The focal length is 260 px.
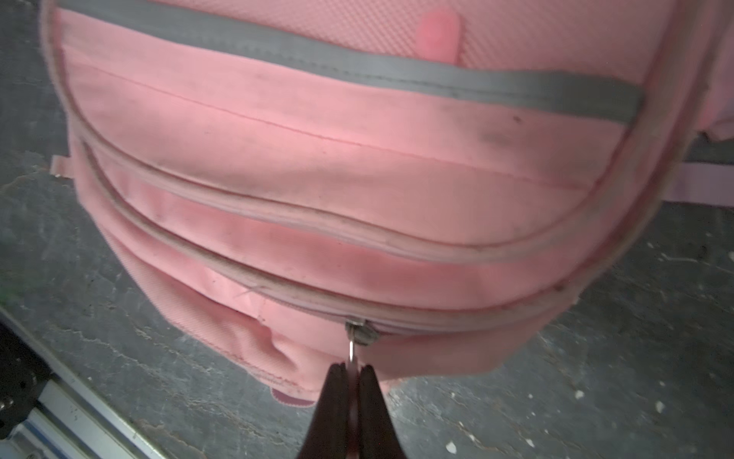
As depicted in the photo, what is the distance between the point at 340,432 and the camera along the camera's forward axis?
0.213ft

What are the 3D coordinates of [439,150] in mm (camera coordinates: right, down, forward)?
(28, -24, 83)

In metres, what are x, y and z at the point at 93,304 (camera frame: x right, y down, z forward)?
(-0.231, 0.062, 0.229)

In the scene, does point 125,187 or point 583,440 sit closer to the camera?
point 125,187

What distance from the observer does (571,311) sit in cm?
18.3

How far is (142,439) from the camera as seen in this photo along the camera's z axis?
8.82 inches

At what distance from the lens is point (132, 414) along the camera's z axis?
22.5 centimetres

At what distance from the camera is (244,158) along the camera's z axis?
0.093m

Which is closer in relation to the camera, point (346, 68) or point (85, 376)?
point (346, 68)

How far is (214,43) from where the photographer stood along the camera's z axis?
0.091 metres

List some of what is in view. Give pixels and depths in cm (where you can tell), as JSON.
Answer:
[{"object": "grey reflective strip", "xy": [358, 68], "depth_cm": 8.0}, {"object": "slider", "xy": [360, 332]}, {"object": "bag", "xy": [317, 178], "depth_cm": 8.9}]

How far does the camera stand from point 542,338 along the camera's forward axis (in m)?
0.185

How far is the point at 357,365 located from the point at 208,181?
8.3 centimetres

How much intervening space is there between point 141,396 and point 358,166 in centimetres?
27.8

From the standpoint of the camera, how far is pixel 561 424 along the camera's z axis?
0.184 meters

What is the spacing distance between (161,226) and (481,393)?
226mm

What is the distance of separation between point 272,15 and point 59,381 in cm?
34.5

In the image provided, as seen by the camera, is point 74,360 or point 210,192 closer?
point 210,192
